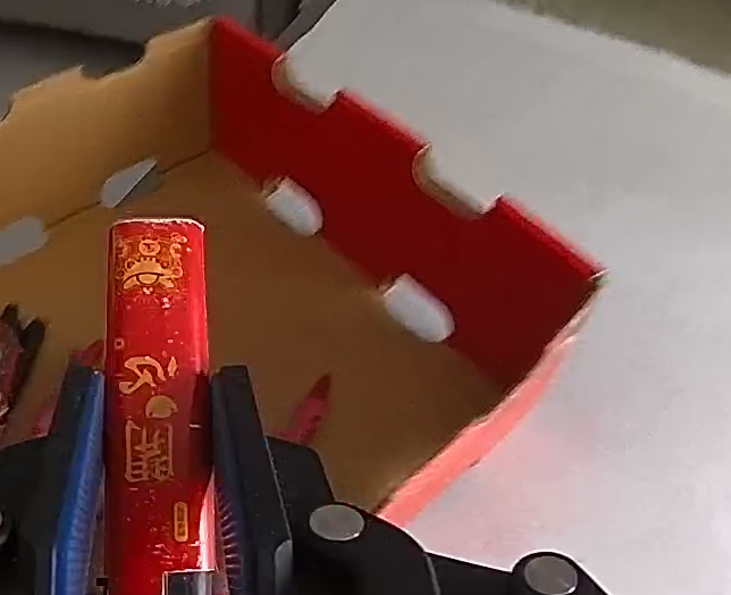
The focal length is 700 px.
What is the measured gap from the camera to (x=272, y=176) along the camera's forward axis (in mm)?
373

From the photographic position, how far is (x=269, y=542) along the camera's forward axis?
0.081m

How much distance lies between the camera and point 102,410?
4.12 inches

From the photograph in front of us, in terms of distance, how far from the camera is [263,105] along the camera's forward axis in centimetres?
34.5

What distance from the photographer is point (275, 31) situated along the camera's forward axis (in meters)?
1.123

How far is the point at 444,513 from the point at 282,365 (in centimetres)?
9.9

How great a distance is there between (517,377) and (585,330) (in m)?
0.070

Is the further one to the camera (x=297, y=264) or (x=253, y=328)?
(x=297, y=264)

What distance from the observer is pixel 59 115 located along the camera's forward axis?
0.305m

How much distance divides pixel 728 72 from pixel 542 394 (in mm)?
702

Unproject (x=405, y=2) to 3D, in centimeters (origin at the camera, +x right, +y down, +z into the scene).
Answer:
(4.5, -25.0, 57.2)

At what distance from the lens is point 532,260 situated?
0.269 m

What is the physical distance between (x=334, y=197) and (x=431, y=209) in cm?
6.3

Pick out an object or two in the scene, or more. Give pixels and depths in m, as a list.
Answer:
- slim red lighter (158, 409): 0.110 m

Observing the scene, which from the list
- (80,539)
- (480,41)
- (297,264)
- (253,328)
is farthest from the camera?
(480,41)

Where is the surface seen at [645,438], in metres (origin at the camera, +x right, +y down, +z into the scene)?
(0.139, 0.069, 0.318)

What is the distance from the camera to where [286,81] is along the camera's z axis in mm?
325

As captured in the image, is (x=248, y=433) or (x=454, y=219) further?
(x=454, y=219)
